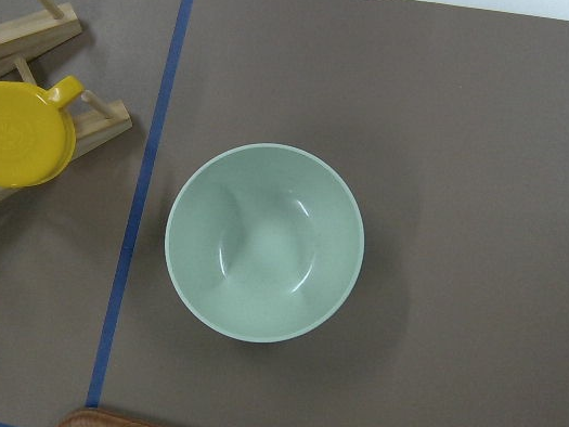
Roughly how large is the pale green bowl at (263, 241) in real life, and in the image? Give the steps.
Physical size ≈ 13.3 cm
Edges: (165, 243), (363, 243)
Size in pixels = 363 − 165 = 198 px
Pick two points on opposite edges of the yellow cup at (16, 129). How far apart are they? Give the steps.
Physical size ≈ 6.4 cm
Edges: (13, 82), (21, 185)
Size in pixels = √((21 − 13)² + (185 − 82)²) = 103 px
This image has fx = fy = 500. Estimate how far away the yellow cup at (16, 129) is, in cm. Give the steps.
Distance from the camera = focal length × physical size / size in pixels = 500 × 6.4 / 103 = 31.1 cm
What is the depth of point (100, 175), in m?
0.41
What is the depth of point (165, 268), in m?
0.40
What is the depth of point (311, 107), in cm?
40.8
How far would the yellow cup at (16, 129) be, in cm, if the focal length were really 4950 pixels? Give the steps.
Distance from the camera = focal length × physical size / size in pixels = 4950 × 6.4 / 103 = 307.6 cm
